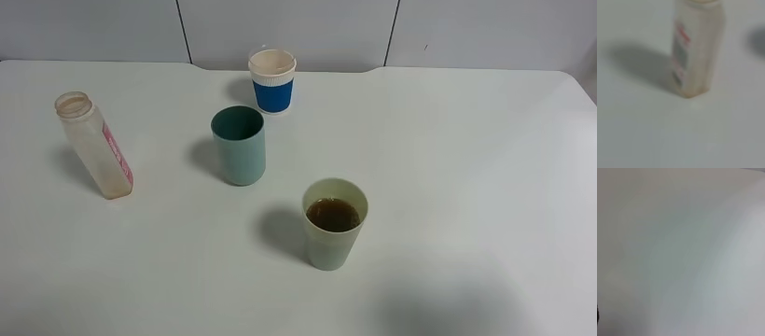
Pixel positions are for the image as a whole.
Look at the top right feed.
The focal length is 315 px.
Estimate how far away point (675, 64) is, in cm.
36.8
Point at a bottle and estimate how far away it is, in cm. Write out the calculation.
Pixel: (697, 36)
Endpoints: (672, 35), (721, 38)
Size in pixels = √((721 - 672)² + (38 - 35)²) = 49 px
True size ≈ 5.1 cm
Distance from the camera = focal length × true size / size in pixels = 315 × 5.1 / 49 = 32.8 cm
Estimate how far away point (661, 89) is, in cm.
39.9
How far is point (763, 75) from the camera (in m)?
0.410
